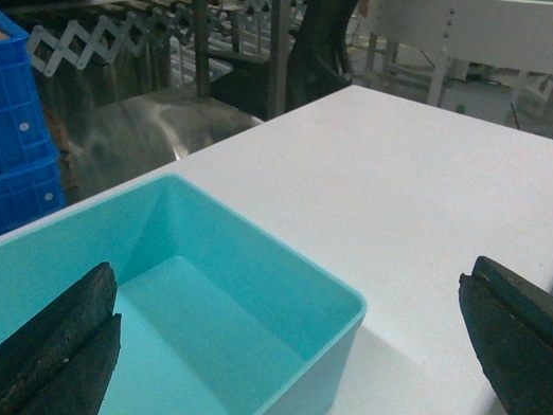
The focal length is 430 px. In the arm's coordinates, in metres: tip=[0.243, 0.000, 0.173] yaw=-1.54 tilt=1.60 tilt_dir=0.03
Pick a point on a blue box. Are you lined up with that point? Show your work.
Blue box: at (238, 327)
Going straight down, the gripper lands: below the picture
Gap right in the picture ≈ -0.023 m
Gap up in the picture ≈ 0.191 m
Picture right, in the arm's axes = (cos(yaw), sin(yaw)) = (cos(-1.54), sin(-1.54)) = (0.031, -1.000)
Picture up, in the arm's axes = (-sin(yaw), cos(yaw)) = (1.000, 0.031)
Move = gap right × picture right + gap up × picture up = -0.023 × (0.031, -1.000) + 0.191 × (1.000, 0.031) = (0.190, 0.029) m
Target = tip + move = (0.243, 0.000) + (0.190, 0.029) = (0.433, 0.029) m
Length of the move = √(0.190² + 0.029²) = 0.192 m
Lined up (within 0.02 m)? 0.192 ≥ 0.02, so no
